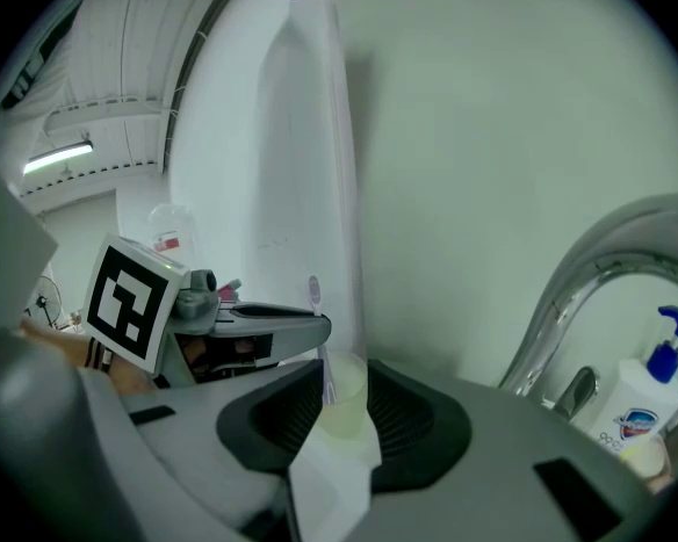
From the viewpoint of this photo, point column 471, row 346 is 28.0 centimeters away.
The depth gap between point column 336, row 116 and the farther point column 247, row 217 is 7.6 centimeters.
The camera sees point column 438, row 347 at a depth of 32.5 centimeters.
The camera is separated from point column 441, row 360 by 32.3 centimeters.
Point column 377, row 269 sits 37.5 centimeters from the camera.
The camera sees point column 377, row 238 at a depth of 35.8 centimeters.
The Euclidean distance from point column 247, row 217 to point column 438, row 347 measures 50.4 centimeters.
